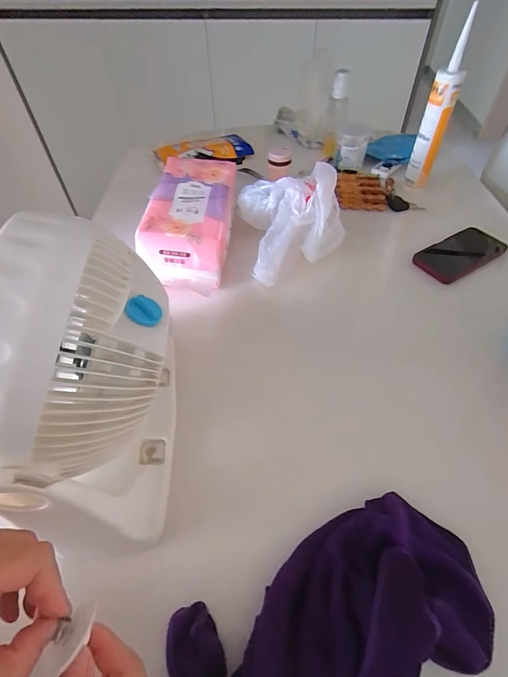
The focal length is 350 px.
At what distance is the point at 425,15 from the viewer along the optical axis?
1193mm

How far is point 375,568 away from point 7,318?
337 mm

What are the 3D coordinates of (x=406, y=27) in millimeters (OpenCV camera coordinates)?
(529, -1081, 1223)

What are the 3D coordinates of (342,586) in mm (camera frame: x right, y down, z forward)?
(75, 209, 290)

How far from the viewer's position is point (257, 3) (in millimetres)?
1255

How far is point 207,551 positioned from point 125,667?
0.146m

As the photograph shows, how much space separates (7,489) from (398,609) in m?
0.299

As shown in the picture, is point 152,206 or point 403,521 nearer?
point 403,521

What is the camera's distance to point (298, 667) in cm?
25.2

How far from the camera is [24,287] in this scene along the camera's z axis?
0.217 metres

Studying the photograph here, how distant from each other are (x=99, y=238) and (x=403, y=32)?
1.526 m

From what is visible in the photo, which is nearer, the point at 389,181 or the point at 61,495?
the point at 61,495

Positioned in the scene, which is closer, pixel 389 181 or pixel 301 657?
pixel 301 657

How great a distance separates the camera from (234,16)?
4.298ft

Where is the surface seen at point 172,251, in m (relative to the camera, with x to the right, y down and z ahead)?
(-0.124, -0.133, 0.533)

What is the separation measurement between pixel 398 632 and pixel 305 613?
0.234ft

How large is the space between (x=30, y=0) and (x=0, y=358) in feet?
6.173

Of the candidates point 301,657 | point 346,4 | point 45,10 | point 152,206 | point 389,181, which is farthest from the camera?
point 45,10

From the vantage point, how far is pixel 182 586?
0.317 metres

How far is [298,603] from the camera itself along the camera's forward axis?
0.938 feet

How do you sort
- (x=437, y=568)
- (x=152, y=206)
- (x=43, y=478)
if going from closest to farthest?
(x=43, y=478) < (x=437, y=568) < (x=152, y=206)

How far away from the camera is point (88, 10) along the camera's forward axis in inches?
53.25

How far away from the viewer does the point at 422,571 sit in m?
0.292
